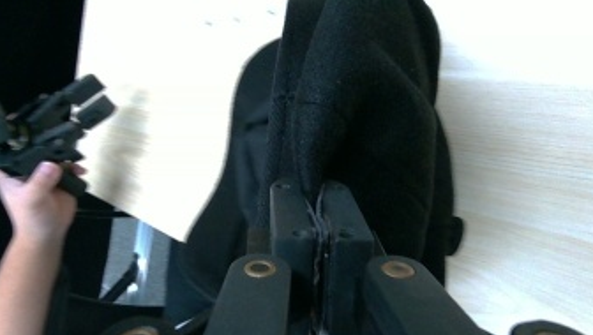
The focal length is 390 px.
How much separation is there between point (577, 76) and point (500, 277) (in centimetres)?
12.1

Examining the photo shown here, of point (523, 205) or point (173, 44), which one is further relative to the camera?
point (173, 44)

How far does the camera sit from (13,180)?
0.38 m

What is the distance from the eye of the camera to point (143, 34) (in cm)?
48.7

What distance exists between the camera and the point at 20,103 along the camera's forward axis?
110.0 cm

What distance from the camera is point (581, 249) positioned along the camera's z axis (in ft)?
0.70

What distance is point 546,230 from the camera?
223 millimetres

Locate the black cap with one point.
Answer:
[367,104]

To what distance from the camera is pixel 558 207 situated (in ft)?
0.72

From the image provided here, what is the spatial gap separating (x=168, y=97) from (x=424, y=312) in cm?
43.7

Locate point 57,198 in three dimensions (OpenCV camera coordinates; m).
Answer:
(-0.273, 0.035, 0.419)

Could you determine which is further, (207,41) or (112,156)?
(112,156)

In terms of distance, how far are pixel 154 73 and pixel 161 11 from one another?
7.5 cm

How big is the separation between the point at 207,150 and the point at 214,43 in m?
0.11

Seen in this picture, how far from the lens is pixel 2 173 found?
14.94 inches

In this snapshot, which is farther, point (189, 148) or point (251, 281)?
point (189, 148)

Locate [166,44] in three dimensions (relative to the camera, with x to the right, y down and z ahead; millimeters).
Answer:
(-156, -147, 456)

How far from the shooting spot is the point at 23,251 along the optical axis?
420 mm
